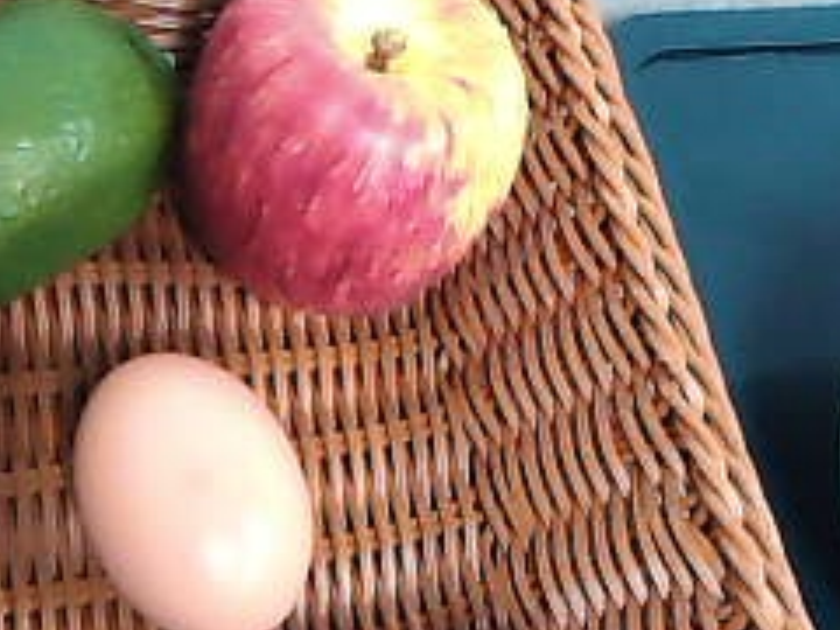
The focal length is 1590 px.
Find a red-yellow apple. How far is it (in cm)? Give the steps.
Location: (362, 99)
Endpoints: (197, 79), (509, 183)
Apparent size = √((509 - 197)² + (183 - 79)²) = 329 px
True size ≈ 6.7 cm
Depth = focal length · true size / apparent size = 1590 · 6.7 / 329 = 32.4 cm
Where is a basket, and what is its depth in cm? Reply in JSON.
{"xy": [526, 460], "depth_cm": 34.9}
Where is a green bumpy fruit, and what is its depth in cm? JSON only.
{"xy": [5, 145], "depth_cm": 30.2}
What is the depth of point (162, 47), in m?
0.38
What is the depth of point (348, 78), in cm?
30.8
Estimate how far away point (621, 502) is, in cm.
32.8
